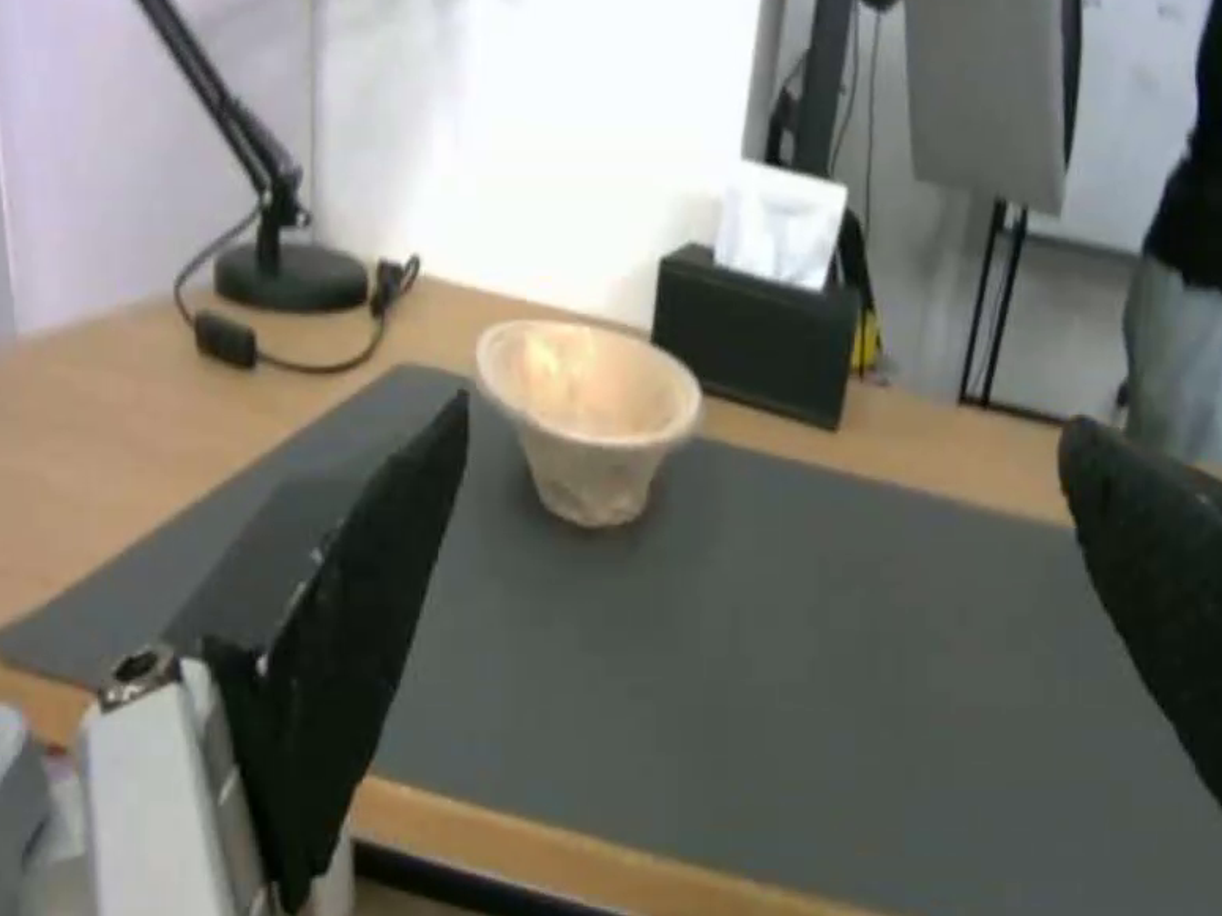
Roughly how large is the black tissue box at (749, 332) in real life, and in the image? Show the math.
Physical span ≈ 19.2 cm
Opposite edges: (656, 305), (848, 362)
Span in pixels = √((848 − 656)² + (362 − 305)²) = 200 px
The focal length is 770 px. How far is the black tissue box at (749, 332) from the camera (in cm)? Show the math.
Distance = focal length × physical span ÷ span in pixels = 770 × 19.2 ÷ 200 = 73.9 cm
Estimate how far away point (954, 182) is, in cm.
210.6
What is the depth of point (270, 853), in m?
0.080
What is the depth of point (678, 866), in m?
0.319
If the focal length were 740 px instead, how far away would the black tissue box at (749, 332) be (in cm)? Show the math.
Distance = focal length × physical span ÷ span in pixels = 740 × 19.2 ÷ 200 = 71.0 cm
